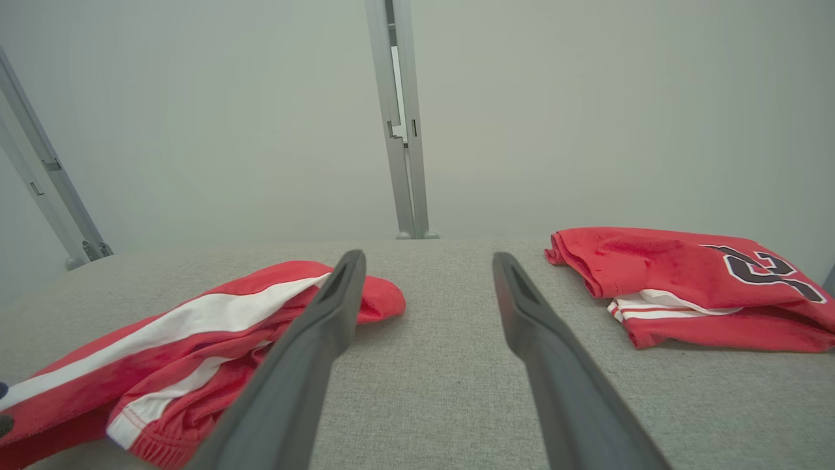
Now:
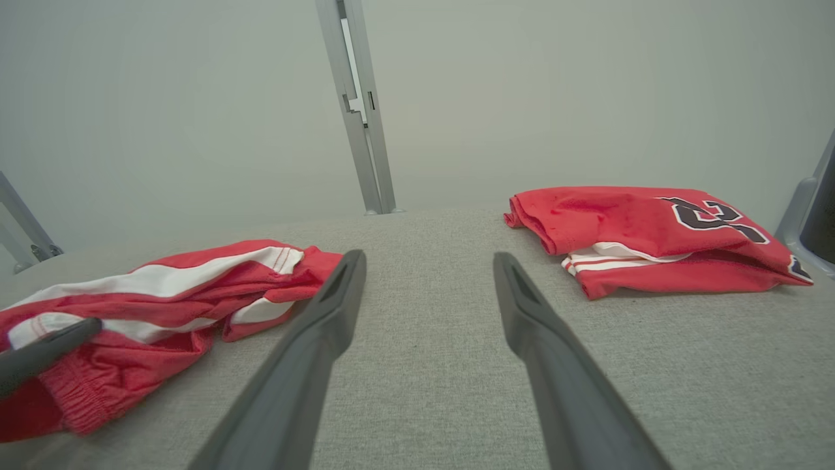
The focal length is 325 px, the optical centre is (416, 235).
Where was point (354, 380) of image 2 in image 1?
[398, 411]
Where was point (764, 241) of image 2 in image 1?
[821, 300]
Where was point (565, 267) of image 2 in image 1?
[611, 312]
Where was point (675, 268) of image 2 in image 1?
[726, 322]
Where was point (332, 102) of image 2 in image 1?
[374, 126]
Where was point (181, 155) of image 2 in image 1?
[229, 168]
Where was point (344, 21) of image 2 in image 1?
[394, 48]
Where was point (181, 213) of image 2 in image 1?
[224, 221]
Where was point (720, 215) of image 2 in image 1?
[772, 268]
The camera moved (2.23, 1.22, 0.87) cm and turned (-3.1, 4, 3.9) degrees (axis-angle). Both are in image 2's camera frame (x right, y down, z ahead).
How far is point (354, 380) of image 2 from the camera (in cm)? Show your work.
In image 1: (398, 411)
Lens distortion: small
With the camera's turn undone = (398, 411) rotated by (3.1, -4, -3.9) degrees = (387, 391)
Shift in x = 387 − 354 = 33 px
Pixels from centre = 387 − 416 = -29 px
Depth = (focal length × move right − pixels from centre × move ahead) / shift = (325 × 2.23 − (-29) × 0.87) / 33 = (724.75 − (-25.23)) / 33 = 749.98 / 33 = 22.7 cm
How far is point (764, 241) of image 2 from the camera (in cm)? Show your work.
In image 1: (821, 300)
Lens distortion: too large to triangulate
Estimated depth ≈ 26.3 cm
